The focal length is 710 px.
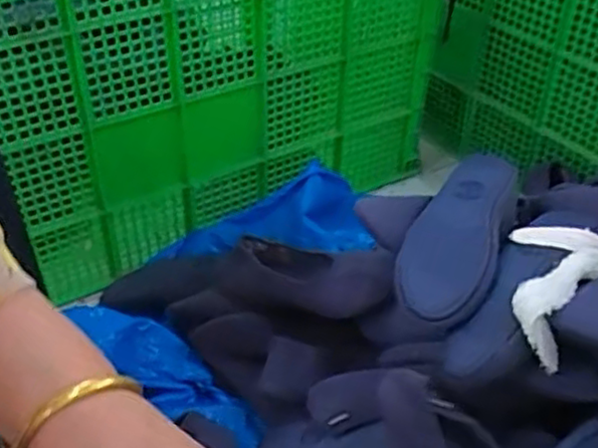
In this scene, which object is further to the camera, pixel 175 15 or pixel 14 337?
pixel 175 15

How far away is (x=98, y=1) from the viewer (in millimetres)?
916

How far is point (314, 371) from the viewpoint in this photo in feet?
2.88

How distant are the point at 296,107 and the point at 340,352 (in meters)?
0.47

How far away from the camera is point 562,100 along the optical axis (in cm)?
125.5

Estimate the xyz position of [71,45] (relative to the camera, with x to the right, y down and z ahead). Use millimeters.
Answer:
(-301, -237, 925)

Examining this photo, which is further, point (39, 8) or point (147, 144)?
point (147, 144)

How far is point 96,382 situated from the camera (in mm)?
256

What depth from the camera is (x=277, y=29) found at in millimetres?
1092

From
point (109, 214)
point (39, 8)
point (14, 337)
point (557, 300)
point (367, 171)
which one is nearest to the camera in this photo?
point (14, 337)

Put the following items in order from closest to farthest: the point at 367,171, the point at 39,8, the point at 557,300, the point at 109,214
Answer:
the point at 557,300, the point at 39,8, the point at 109,214, the point at 367,171

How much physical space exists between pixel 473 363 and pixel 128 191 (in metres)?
0.60

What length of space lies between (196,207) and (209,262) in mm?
100

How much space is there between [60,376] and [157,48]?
0.81m

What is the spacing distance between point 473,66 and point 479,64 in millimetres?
12

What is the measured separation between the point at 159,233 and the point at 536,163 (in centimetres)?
70.8

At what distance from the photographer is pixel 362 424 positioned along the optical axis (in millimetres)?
781

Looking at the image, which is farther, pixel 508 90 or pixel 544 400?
pixel 508 90

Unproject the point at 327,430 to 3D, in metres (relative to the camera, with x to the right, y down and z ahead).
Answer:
(0.032, 0.236, 0.810)

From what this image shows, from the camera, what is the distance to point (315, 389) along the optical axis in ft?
2.79

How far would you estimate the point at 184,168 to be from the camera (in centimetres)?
111.7

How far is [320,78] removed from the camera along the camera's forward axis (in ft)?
3.86

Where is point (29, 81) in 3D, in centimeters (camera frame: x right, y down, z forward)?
(-35.8, -18.9, 92.3)
